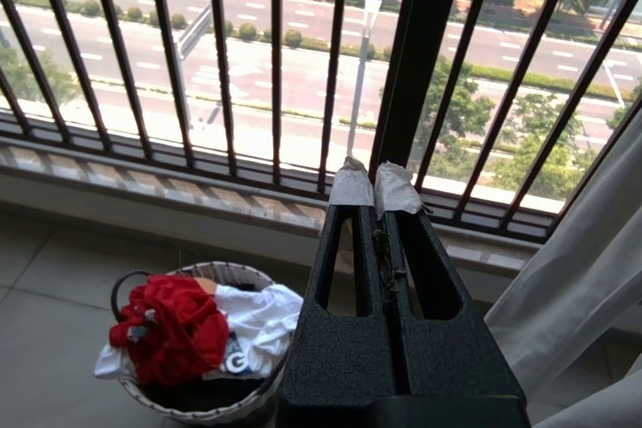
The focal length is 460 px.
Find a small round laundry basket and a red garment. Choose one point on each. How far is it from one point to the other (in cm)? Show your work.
Small round laundry basket: at (248, 413), depth: about 89.7 cm
Red garment: at (179, 350), depth: about 85.6 cm
Difference in the image plane: about 18.4 cm
Depth difference = 89.7 - 85.6 = 4.1 cm
Straight-line distance = sqrt(difference in the image plane^2 + depth difference^2) = sqrt(18.4^2 + 4.1^2) = 18.9 cm
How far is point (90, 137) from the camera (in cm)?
132.6
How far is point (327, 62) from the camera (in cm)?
101.9
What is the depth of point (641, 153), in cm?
55.7
